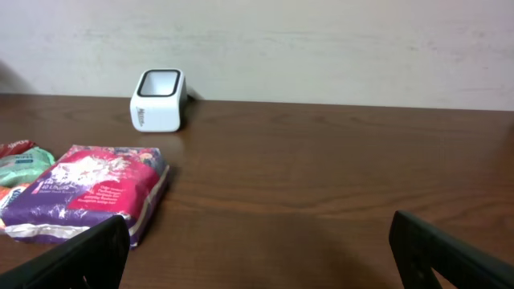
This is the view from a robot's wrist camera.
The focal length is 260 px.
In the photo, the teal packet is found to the left of the gripper.
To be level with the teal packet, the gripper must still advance 216 millimeters.
